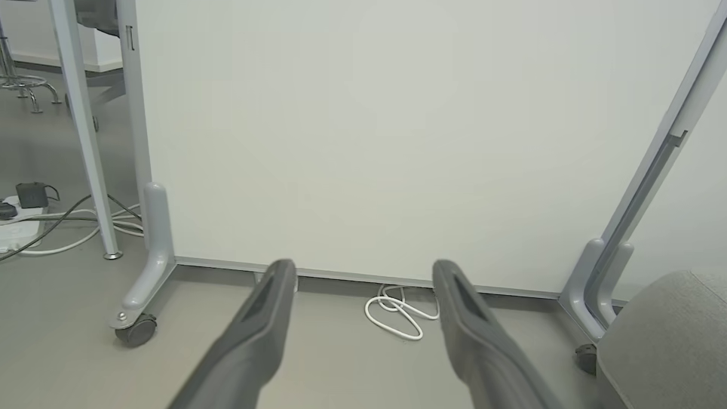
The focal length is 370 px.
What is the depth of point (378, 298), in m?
0.89
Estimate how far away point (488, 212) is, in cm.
78.3
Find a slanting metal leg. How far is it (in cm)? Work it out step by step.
Position in the image: (161, 260)
Opposite edges: (134, 323), (167, 198)
Size in the image = √((167 − 134)² + (323 − 198)²) = 129 px
Actual size ≈ 24.5 cm
Depth = focal length × actual size / size in the image = 370 × 24.5 / 129 = 70.3 cm
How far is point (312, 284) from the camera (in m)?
0.91
